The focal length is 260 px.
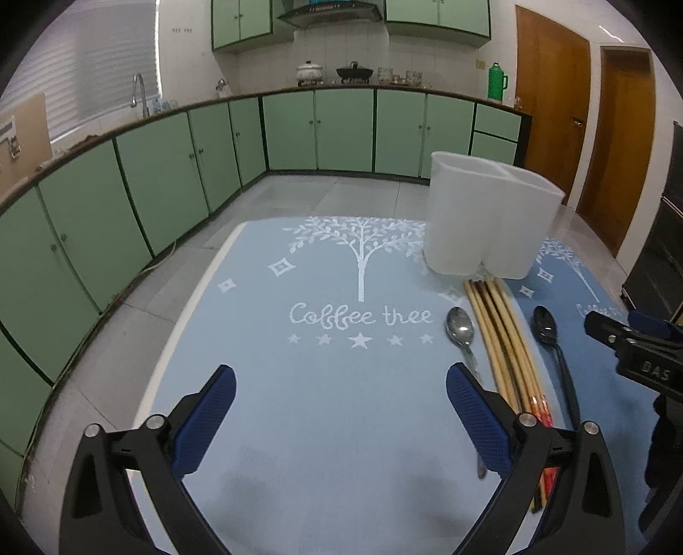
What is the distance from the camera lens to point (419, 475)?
133mm

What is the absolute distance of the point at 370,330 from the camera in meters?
0.224

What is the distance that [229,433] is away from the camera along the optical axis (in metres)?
0.154

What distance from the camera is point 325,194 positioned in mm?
1730

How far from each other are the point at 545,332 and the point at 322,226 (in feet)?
0.996

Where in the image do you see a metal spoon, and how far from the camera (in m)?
(461, 331), 0.211 m

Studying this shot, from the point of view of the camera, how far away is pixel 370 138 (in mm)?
1739

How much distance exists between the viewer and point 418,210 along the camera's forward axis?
153.9 centimetres

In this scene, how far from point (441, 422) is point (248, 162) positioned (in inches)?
83.28

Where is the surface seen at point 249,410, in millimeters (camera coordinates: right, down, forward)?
(-67, 88, 169)

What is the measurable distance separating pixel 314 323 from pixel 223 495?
6.37 inches

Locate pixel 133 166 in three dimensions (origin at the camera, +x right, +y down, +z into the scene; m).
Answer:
(-0.985, -0.586, 0.841)

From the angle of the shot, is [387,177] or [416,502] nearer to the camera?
[416,502]

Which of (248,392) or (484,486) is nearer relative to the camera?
(484,486)

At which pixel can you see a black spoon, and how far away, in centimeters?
(550, 341), 19.2 centimeters

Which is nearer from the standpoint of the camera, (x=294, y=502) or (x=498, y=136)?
(x=294, y=502)

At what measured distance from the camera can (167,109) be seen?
125.6 centimetres

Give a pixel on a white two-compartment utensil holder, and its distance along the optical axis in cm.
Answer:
(490, 217), 22.1 cm

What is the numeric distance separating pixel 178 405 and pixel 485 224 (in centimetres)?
27.4

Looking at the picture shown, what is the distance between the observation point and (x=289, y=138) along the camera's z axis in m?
1.866
